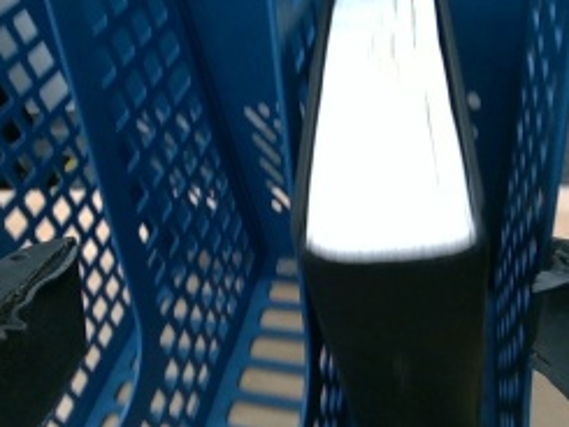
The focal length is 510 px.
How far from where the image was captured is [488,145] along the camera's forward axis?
27.0 cm

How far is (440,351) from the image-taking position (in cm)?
12.0

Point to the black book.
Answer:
(395, 295)

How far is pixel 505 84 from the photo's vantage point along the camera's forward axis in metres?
0.247

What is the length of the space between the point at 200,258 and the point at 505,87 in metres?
0.183

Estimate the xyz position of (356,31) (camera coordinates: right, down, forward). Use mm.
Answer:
(25, -64, 179)

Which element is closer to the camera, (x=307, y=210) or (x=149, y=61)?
(x=307, y=210)

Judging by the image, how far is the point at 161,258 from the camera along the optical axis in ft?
0.824

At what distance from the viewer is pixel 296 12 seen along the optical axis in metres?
0.173

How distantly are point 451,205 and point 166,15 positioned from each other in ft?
0.621

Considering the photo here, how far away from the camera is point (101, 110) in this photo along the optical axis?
20.2 centimetres

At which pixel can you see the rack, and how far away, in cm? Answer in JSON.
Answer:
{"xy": [121, 156], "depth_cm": 22.0}

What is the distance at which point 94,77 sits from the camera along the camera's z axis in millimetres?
197

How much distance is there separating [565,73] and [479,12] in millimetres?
99

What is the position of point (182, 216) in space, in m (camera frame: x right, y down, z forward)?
(-0.056, 0.002, 0.273)

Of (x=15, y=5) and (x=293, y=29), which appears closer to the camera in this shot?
(x=293, y=29)

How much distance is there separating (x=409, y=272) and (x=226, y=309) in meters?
0.234

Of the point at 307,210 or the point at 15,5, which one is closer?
the point at 307,210

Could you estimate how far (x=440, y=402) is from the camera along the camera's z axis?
0.134 metres
